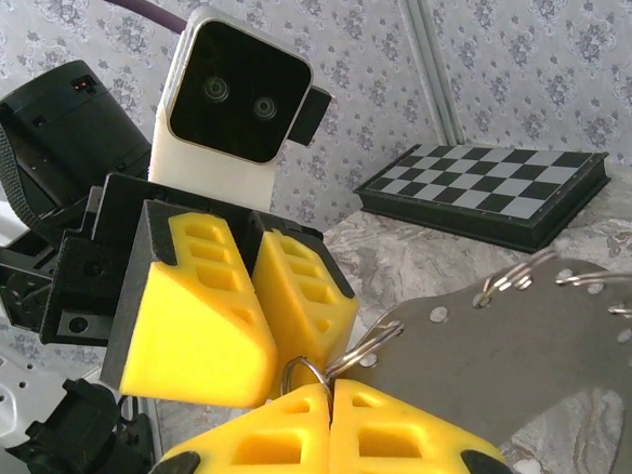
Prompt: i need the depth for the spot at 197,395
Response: 9.7 centimetres

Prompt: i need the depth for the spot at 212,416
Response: 52.0 centimetres

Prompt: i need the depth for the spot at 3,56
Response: 57.5 centimetres

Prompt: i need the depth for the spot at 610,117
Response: 59.0 centimetres

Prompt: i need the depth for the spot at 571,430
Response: 33.4 centimetres

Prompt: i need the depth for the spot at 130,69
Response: 63.8 centimetres

